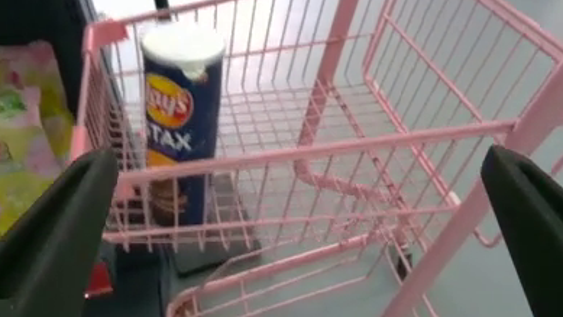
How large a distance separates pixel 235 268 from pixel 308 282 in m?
0.18

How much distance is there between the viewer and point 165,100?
15.37 inches

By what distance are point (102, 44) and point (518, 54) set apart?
187.9cm

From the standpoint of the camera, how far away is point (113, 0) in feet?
7.04

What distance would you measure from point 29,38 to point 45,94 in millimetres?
118

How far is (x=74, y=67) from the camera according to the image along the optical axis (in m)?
0.68

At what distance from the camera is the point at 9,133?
525 mm

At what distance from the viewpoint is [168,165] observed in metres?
0.39

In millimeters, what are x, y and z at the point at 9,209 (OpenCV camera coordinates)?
(-340, 64, 571)

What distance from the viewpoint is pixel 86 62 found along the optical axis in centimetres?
52.3

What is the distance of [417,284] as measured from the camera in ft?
1.77

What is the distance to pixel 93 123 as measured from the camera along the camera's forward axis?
486 millimetres

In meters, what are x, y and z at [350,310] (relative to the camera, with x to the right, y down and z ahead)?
(0.157, 0.349, 1.075)

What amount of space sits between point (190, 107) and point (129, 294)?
0.71m

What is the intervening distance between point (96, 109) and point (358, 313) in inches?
30.90

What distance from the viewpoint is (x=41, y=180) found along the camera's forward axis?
56.3 centimetres

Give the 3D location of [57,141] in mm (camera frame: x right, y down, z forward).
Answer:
(-316, -24, 651)

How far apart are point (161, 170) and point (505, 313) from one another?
1.01 metres
